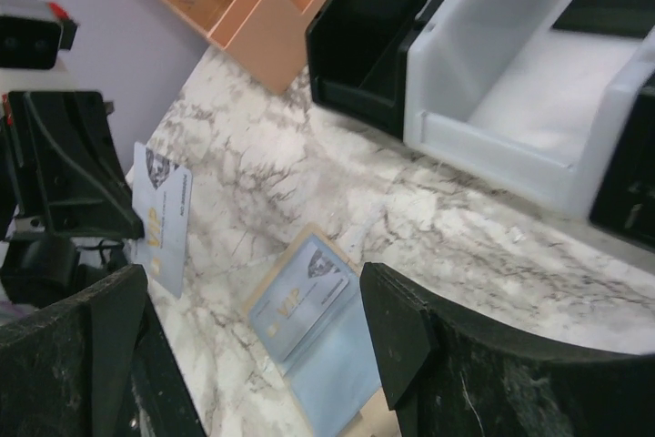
**Question:** In image pixel coordinates, with x growing rightward, does the grey VIP card located at (310, 281) have a larger x value than the white VIP credit card located at (160, 177)?
**Answer:** yes

**Question:** Turning the picture a quarter turn counterclockwise, is the white VIP credit card located at (160, 177) then above or below the grey VIP card located at (310, 281)?
**Answer:** below

